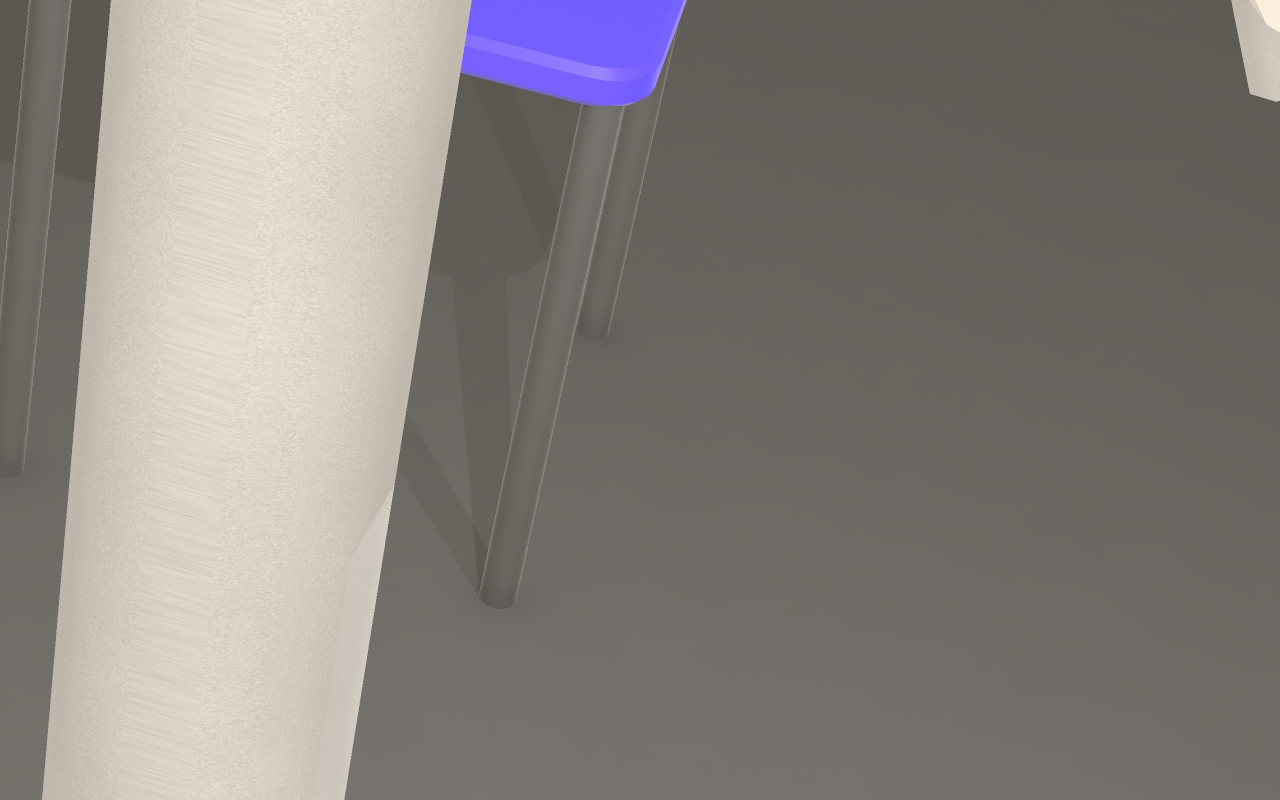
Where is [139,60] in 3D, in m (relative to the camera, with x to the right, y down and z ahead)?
(-0.101, -0.068, 0.645)

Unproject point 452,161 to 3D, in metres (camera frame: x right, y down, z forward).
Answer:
(-0.167, -0.213, 2.863)

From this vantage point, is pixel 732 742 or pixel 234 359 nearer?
pixel 234 359

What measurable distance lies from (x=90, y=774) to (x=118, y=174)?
0.161 meters

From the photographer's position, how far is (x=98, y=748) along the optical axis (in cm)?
74.5

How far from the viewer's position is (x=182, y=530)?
69.9 cm

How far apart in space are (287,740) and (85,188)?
79.80 inches

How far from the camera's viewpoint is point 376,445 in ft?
2.311

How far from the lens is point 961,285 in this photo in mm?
2857

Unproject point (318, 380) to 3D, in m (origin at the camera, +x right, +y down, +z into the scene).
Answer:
(-0.068, -0.004, 0.678)

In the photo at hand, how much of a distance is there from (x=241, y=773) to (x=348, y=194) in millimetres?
159

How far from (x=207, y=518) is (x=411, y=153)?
9.8cm

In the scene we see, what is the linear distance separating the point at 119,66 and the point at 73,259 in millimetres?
2003

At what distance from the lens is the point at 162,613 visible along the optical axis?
0.713m

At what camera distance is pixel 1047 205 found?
3.003 metres

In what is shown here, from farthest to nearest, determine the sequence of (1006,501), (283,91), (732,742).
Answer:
(1006,501) > (732,742) > (283,91)

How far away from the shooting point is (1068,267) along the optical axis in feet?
9.573

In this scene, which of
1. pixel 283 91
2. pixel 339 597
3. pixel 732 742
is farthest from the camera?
pixel 732 742

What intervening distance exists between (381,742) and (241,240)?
159.2 cm

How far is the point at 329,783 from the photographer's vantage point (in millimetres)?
765

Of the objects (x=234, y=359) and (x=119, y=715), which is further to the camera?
(x=119, y=715)

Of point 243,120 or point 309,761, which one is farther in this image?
point 309,761

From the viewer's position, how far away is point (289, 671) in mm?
727
